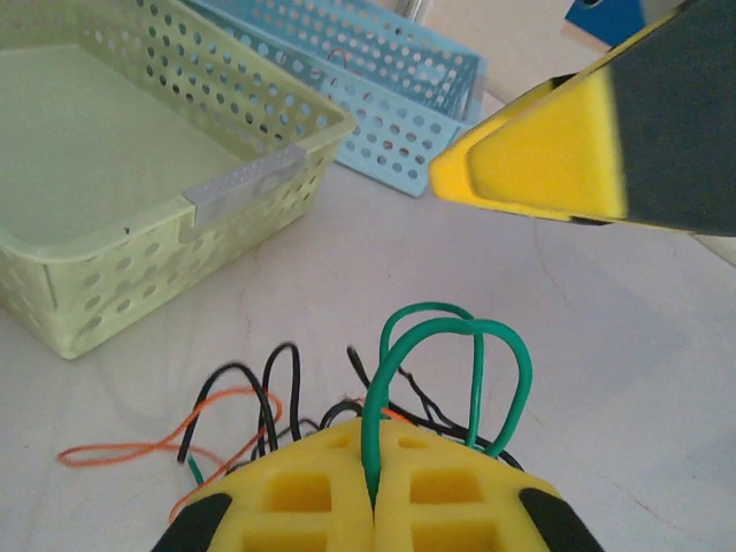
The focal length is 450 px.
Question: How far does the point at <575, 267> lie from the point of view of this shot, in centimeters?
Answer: 42.4 cm

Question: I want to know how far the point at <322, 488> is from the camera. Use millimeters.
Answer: 72 mm

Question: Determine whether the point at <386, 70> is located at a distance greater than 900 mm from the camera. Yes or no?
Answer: no

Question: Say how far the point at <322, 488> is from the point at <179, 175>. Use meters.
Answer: 0.297 m

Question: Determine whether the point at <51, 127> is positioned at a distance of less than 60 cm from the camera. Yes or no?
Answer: yes

